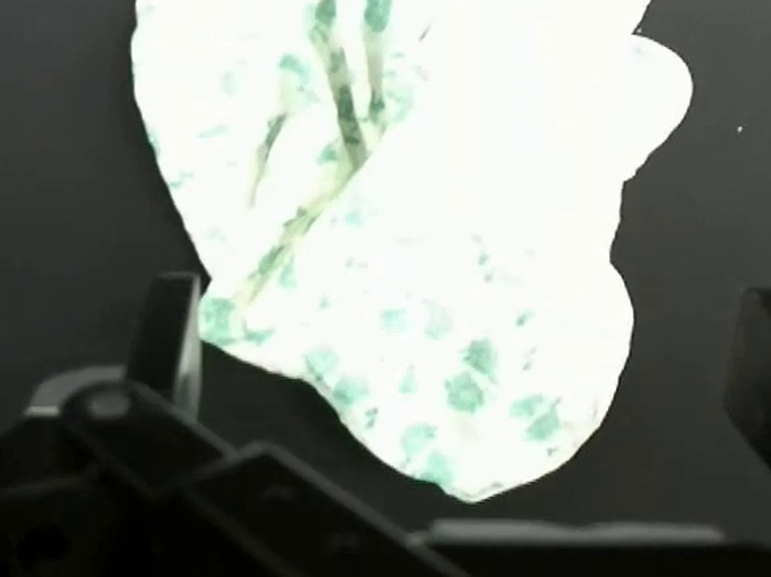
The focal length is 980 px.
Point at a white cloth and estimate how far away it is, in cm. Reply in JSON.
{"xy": [417, 122], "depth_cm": 27.1}
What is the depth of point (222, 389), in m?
0.339
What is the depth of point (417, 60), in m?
0.279
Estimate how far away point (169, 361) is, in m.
0.127
